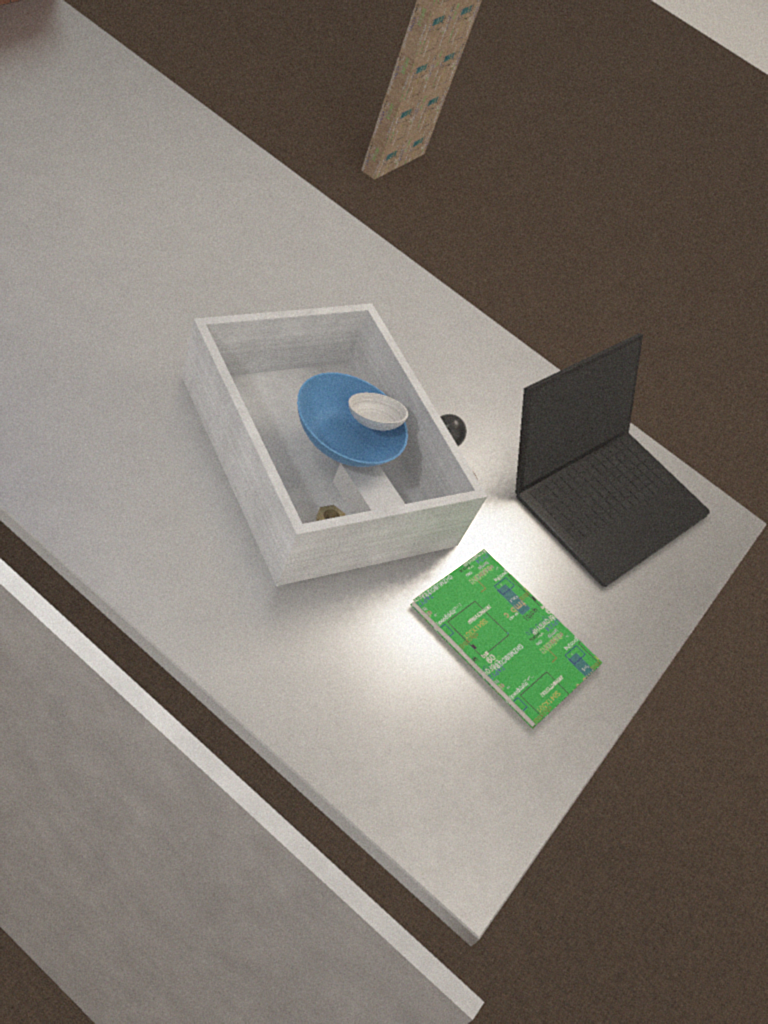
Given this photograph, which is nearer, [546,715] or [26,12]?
[546,715]

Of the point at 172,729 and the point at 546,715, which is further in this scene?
the point at 546,715

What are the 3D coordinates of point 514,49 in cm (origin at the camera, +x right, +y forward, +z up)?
(55.5, 451.2, 196.6)

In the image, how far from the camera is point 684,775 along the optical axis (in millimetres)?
2456

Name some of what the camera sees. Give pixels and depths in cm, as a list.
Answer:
- laptop [598,467]: 177.6 cm

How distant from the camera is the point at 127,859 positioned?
1.28m

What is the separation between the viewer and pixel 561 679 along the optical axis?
148.0cm

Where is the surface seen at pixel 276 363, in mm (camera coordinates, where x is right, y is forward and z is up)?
(-171, 1690, 236)

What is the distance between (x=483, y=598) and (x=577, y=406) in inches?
14.97

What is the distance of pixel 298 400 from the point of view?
1.52 m

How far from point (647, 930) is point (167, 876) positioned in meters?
1.32

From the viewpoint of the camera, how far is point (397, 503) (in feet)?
5.07

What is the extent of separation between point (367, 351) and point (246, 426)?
1.094 feet

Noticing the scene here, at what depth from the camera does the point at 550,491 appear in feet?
5.60

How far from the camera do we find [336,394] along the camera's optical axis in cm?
160.9

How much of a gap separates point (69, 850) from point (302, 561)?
1.594ft

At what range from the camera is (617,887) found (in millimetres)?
2228
